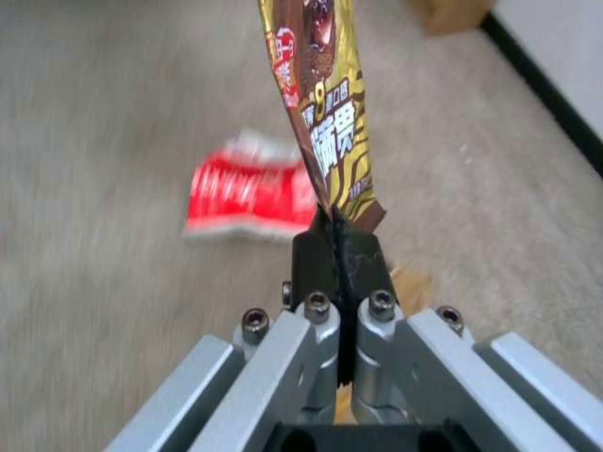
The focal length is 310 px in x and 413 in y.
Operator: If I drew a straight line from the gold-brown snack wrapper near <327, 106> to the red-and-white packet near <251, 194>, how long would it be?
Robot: 24.1 cm
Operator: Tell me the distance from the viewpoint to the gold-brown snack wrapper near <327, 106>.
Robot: 13.0 cm
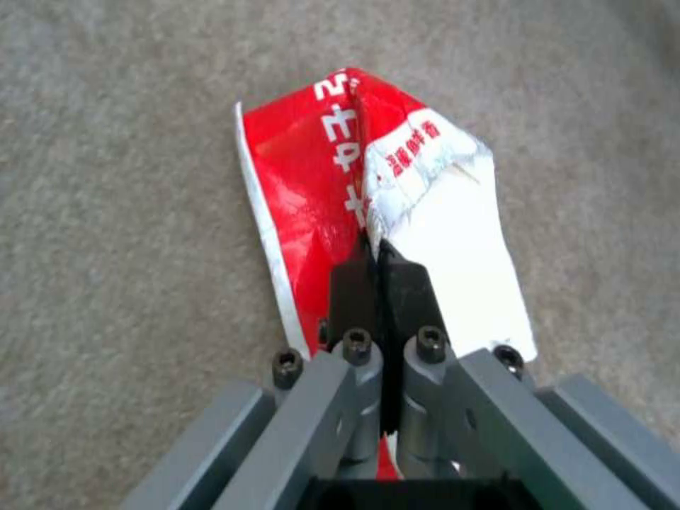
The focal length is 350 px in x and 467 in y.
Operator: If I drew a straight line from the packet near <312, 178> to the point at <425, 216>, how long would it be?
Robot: 5.1 cm
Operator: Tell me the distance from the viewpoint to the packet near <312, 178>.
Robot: 15.3 cm
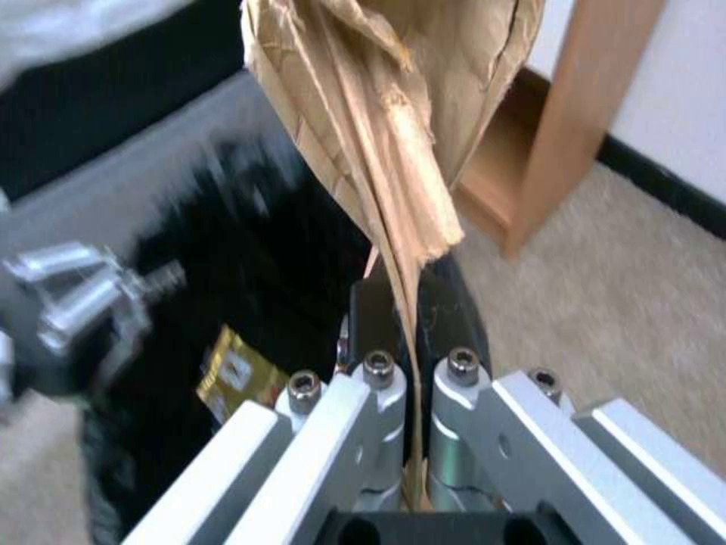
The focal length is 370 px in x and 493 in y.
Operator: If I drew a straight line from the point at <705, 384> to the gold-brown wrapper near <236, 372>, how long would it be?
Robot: 67.5 cm
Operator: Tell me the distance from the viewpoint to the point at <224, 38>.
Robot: 63.4 cm
